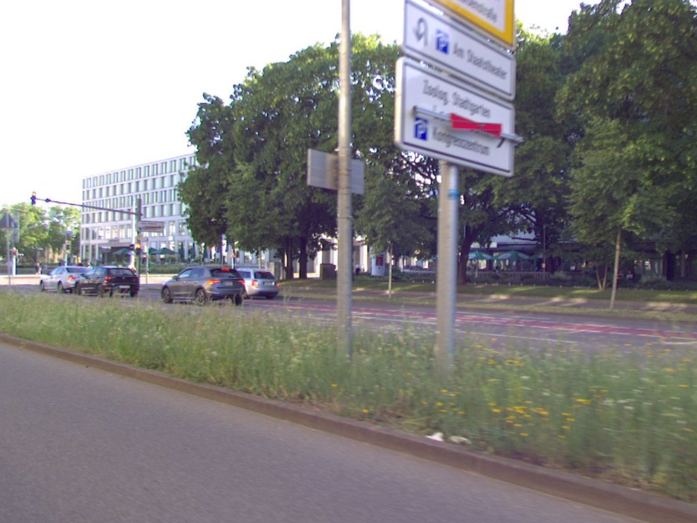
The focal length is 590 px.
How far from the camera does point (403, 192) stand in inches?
1072

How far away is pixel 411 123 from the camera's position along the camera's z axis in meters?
5.29

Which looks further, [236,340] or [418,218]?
[418,218]

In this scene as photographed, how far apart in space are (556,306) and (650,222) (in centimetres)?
598

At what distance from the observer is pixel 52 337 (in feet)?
35.4

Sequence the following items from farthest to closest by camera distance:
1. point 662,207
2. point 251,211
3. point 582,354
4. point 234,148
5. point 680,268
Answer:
point 680,268 > point 234,148 > point 251,211 > point 662,207 > point 582,354

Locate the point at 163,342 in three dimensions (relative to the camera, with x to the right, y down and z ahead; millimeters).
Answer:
(-2721, 1170, 9145)

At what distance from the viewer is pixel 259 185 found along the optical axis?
115ft

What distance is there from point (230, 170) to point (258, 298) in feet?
42.5

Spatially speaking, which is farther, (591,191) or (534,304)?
(534,304)

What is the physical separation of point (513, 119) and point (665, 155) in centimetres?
1718

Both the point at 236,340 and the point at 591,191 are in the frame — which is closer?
the point at 236,340

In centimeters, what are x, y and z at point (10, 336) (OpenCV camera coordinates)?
(-614, 132, 1152)

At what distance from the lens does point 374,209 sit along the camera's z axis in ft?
87.8

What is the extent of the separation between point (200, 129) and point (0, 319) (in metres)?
29.5

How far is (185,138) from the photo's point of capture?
136 ft

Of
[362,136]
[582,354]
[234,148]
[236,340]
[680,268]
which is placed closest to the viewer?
[236,340]

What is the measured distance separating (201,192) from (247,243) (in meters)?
8.35

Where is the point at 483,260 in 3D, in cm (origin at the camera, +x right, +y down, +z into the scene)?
(1433, -4, 6179)

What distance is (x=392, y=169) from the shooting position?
30.5 meters

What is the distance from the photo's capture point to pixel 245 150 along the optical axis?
124ft

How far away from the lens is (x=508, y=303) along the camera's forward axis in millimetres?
26611

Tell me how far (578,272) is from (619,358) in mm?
49794
